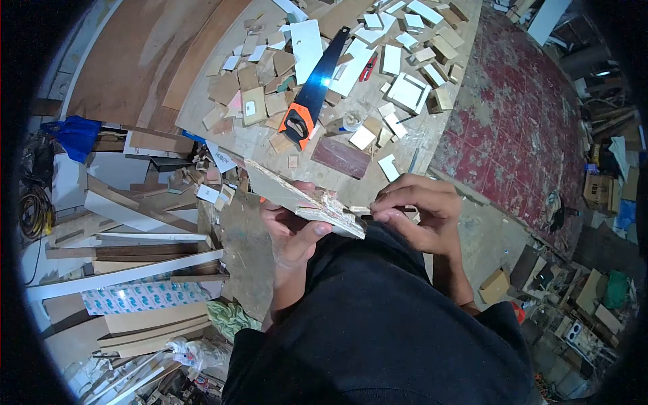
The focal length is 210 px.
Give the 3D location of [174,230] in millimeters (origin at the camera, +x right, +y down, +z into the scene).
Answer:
(-1274, 166, 1271)

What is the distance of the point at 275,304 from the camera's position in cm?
33.0

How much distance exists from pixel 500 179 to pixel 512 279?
1170 millimetres

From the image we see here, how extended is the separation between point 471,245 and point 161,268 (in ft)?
8.203

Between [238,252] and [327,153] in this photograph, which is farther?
[238,252]

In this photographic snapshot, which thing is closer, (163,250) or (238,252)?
(163,250)

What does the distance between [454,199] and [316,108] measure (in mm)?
629

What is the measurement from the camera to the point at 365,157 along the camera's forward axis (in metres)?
0.730

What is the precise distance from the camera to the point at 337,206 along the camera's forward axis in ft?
0.683

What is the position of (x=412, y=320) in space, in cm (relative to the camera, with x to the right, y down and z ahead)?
(10.3, 14.8, 23.5)

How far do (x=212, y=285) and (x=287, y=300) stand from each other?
170.9cm

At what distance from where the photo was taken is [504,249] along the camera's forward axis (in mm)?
1518

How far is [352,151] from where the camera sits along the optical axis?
0.726 metres

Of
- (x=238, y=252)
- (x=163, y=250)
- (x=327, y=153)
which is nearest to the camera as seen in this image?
(x=327, y=153)

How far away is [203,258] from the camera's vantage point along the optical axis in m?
1.426

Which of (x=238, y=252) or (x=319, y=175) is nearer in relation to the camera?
(x=319, y=175)

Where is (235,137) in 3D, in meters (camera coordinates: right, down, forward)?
(-0.409, -0.294, 0.743)

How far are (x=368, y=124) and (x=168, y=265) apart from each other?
5.229 feet

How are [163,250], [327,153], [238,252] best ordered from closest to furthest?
[327,153] → [163,250] → [238,252]

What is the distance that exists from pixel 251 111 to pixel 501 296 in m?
2.645

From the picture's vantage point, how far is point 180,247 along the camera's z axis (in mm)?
1337

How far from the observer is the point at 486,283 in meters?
1.564

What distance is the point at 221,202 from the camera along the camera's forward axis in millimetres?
1526
